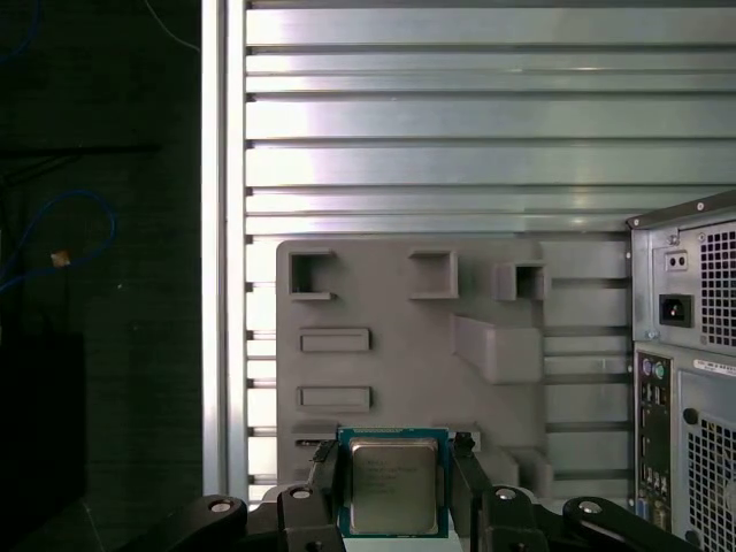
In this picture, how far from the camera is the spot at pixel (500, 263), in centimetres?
roughly 36.0 centimetres
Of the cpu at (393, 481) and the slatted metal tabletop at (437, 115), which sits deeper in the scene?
the slatted metal tabletop
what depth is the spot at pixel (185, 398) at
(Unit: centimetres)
roughly 121.9 centimetres
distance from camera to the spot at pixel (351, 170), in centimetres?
roughly 38.3 centimetres
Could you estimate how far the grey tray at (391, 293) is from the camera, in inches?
roughly 14.7 inches
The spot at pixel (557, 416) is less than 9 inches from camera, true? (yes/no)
no
